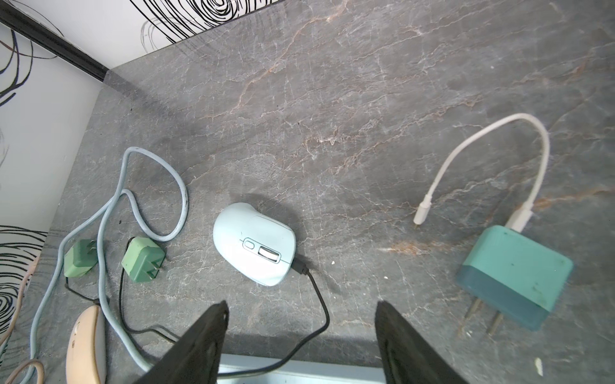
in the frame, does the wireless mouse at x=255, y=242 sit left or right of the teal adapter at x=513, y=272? left
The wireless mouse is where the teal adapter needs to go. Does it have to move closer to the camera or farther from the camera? farther
